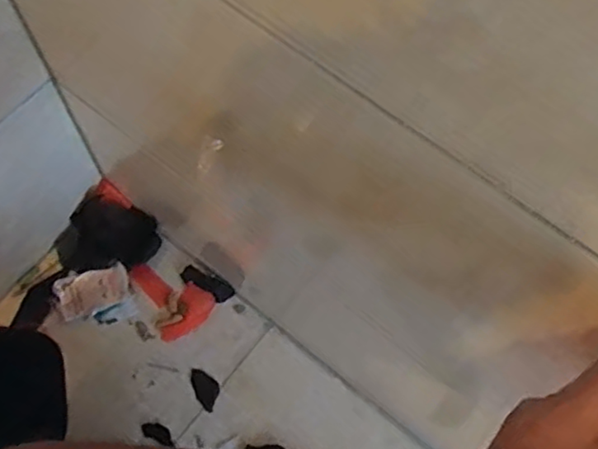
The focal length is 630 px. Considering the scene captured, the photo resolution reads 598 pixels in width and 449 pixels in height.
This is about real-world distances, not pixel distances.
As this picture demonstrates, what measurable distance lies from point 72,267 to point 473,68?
698mm

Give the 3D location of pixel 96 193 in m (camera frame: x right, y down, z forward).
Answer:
(-0.266, -0.041, 0.825)

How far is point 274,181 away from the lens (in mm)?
861

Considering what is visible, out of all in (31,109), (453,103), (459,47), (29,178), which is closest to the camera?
(459,47)

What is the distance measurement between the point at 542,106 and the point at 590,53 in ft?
0.109

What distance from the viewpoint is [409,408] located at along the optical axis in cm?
77.4

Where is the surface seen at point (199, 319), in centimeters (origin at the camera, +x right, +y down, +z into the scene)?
(-13.0, 12.3, 82.0)

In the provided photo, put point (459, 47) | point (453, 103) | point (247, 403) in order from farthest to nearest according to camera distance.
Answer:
point (247, 403) > point (453, 103) > point (459, 47)

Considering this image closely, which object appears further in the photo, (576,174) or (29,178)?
(29,178)

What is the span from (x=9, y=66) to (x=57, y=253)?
12.75 inches

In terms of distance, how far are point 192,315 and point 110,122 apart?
0.873 ft

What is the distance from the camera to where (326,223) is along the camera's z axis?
869 mm

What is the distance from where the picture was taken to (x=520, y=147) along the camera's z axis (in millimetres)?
251

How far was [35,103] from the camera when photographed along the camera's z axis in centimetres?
63.0

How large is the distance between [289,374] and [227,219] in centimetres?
22.1

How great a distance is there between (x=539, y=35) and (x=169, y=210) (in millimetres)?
683

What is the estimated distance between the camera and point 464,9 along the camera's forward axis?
0.215 meters

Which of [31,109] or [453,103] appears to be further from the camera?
[31,109]

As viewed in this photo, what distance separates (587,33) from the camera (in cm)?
19.1

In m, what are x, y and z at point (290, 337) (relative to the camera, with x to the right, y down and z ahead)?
(-0.011, 0.150, 0.829)

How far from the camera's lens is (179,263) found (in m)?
0.838

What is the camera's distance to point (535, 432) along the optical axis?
27.5 cm

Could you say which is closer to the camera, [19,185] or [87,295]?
[19,185]
